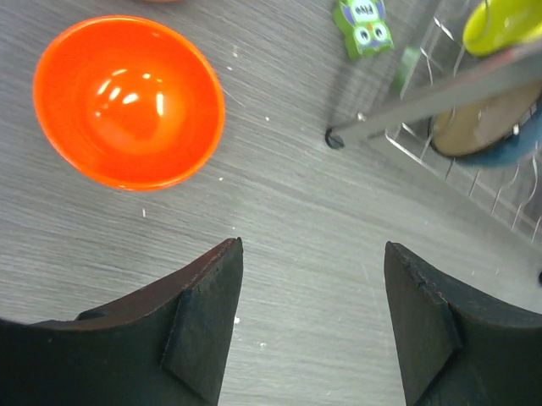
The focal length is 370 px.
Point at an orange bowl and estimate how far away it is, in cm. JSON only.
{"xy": [127, 89], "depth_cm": 25.5}
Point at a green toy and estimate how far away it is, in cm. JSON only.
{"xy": [364, 16], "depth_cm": 37.3}
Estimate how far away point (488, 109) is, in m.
0.349
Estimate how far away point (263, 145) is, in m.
0.345
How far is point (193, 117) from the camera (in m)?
0.268
